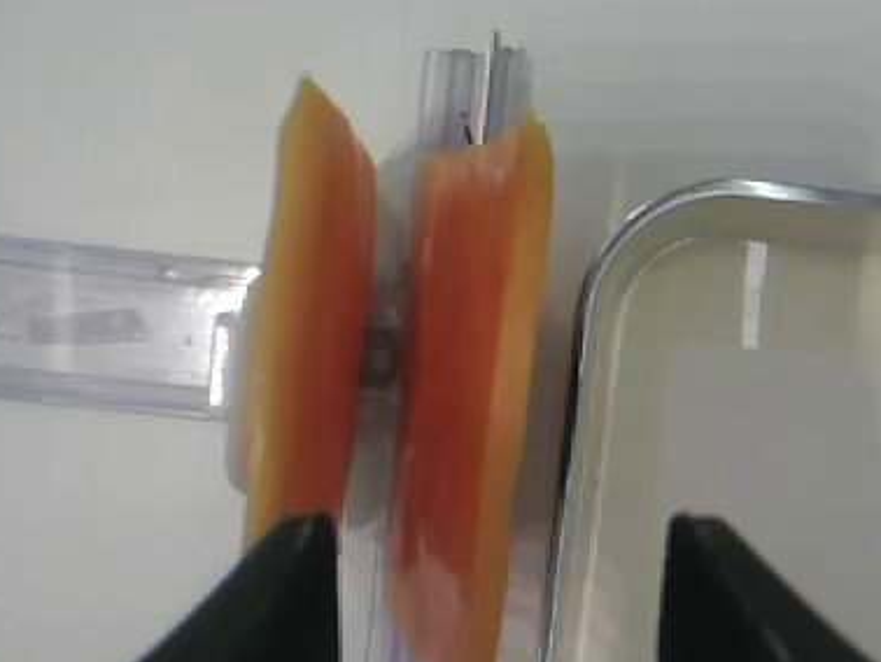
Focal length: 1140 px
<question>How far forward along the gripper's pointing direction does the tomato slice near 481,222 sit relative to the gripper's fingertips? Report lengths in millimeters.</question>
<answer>66</answer>
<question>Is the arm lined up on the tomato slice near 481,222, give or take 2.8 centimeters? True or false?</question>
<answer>True.</answer>
